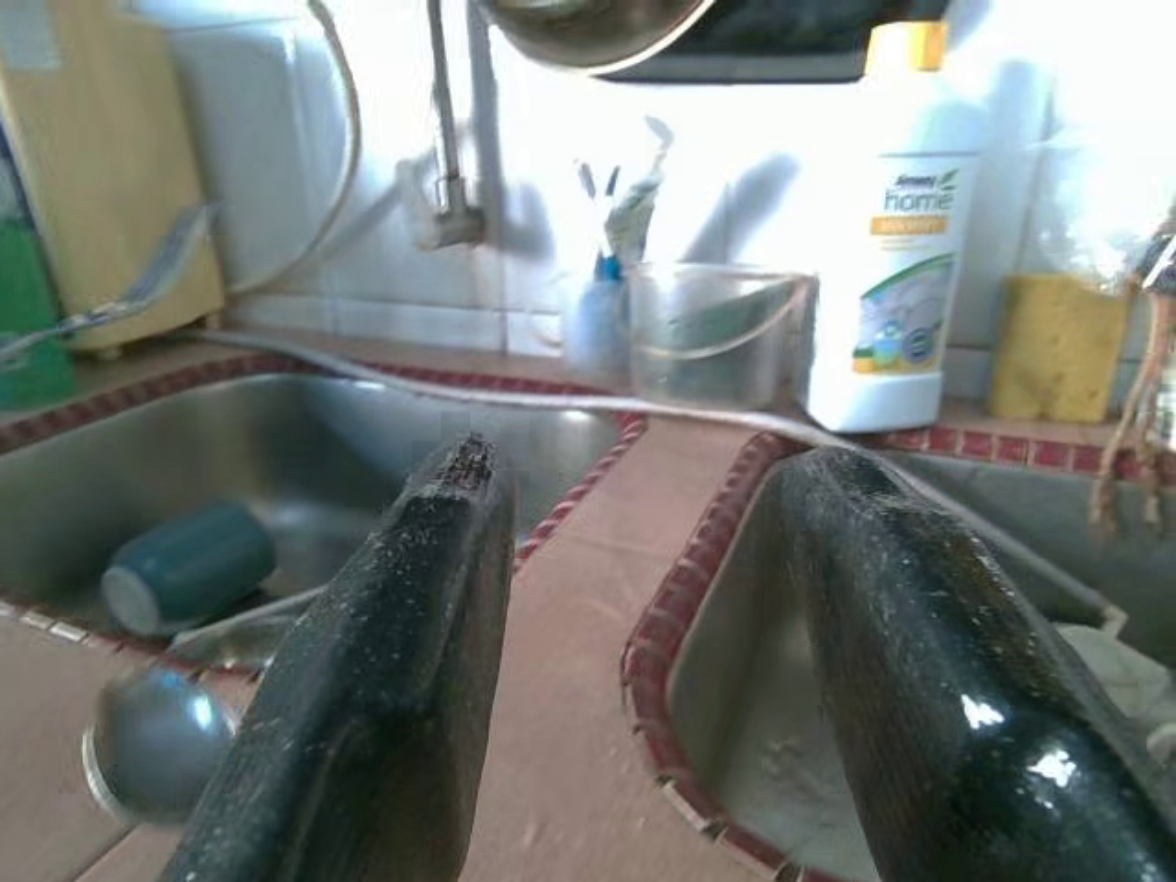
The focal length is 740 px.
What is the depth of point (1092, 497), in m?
0.418
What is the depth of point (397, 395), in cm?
59.9
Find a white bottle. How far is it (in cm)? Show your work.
Pixel: (875, 329)
Edge pixels: (840, 218), (963, 239)
Size in the image = √((963 - 840)² + (239 - 218)²) = 125 px
True size ≈ 7.0 cm
Depth = focal length × true size / size in the image = 740 × 7.0 / 125 = 41.4 cm
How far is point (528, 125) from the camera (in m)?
0.572
